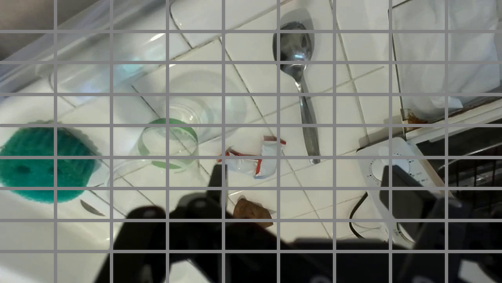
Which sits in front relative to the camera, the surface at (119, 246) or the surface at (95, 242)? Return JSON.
{"value": "surface at (119, 246)"}
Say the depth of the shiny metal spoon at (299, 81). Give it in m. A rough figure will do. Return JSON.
{"value_m": 0.31}
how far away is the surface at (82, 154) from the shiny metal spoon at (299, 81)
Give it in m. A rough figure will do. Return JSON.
{"value_m": 0.28}
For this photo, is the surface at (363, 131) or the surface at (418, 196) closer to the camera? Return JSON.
{"value": "surface at (418, 196)"}
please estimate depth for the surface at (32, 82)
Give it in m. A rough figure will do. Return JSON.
{"value_m": 0.32}
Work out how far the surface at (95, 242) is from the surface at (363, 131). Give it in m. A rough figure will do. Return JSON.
{"value_m": 0.73}
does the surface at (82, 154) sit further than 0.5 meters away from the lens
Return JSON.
{"value": false}
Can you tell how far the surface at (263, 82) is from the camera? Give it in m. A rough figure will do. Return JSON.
{"value_m": 0.32}
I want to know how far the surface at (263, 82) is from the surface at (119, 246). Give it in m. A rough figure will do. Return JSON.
{"value_m": 0.26}
